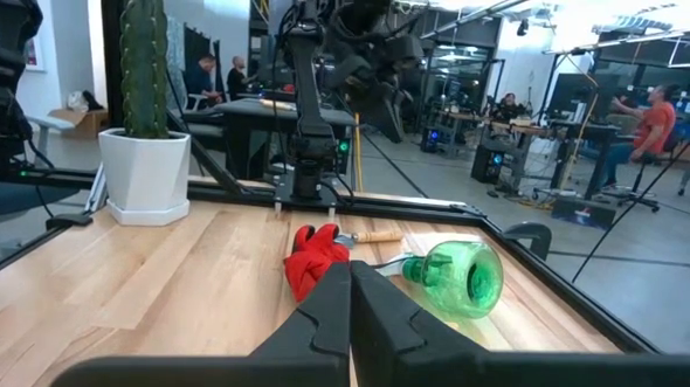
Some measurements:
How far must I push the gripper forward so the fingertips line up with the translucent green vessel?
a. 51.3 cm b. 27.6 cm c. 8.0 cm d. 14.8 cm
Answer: b. 27.6 cm
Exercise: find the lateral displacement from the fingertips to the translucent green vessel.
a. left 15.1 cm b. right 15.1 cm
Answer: b. right 15.1 cm
